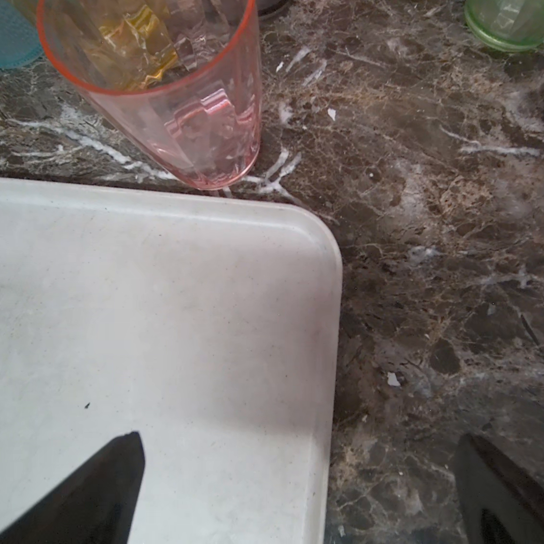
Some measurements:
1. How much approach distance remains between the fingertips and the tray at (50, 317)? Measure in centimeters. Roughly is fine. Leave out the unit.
9
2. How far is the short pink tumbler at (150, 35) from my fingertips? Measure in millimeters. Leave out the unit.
196
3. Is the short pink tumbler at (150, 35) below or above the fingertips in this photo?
above
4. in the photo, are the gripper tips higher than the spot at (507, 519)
yes
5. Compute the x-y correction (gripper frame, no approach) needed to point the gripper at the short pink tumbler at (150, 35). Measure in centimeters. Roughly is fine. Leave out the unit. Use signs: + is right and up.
[-8, 11]
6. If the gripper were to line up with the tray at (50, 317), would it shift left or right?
left
